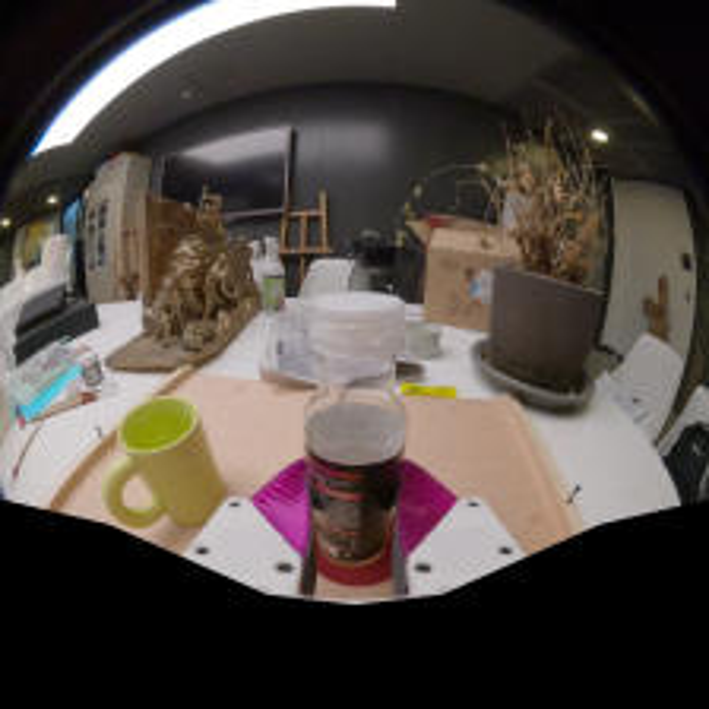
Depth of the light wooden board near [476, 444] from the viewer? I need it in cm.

30.2 centimeters

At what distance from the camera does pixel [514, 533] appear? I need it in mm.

178 millimeters

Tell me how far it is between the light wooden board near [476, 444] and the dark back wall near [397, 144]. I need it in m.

2.541 meters

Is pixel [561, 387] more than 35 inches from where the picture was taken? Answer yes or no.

no

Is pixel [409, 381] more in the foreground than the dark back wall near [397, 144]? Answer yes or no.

yes

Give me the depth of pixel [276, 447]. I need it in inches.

11.5 inches

